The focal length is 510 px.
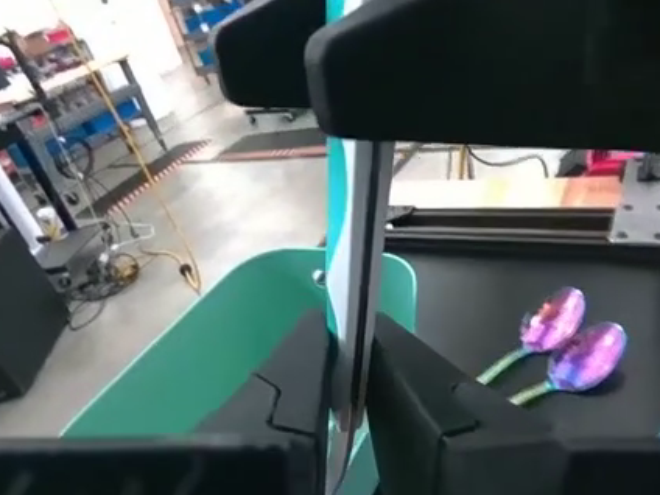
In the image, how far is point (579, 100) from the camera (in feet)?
0.214

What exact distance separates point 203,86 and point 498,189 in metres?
5.752

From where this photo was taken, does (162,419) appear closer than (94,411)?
No

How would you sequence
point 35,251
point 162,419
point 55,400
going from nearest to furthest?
1. point 162,419
2. point 55,400
3. point 35,251

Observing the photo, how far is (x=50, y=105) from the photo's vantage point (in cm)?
280.6

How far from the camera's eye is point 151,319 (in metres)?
2.339

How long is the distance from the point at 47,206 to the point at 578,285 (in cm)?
388.4

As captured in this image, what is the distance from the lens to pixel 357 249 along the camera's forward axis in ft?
0.275

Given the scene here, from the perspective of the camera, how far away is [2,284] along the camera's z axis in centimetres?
214.5

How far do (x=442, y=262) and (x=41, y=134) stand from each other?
3.448 m

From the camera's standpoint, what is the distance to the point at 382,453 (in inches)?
3.59

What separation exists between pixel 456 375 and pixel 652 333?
1.414 feet

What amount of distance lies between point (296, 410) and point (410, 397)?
0.75 inches

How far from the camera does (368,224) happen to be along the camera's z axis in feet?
0.270

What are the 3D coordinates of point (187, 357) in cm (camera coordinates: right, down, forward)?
(-12.3, 9.4, 42.7)

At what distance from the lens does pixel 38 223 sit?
10.787 feet

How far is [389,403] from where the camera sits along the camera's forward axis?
0.085 metres

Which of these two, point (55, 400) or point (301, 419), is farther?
point (55, 400)

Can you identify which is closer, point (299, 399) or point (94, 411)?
point (299, 399)

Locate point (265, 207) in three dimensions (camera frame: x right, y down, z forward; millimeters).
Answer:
(-400, -243, 3079)

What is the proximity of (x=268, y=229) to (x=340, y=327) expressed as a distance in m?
2.749

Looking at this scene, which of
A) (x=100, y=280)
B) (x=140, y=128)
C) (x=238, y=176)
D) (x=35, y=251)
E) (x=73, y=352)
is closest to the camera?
(x=73, y=352)

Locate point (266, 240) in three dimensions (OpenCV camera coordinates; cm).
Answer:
(-34.3, -3.8, 271.0)
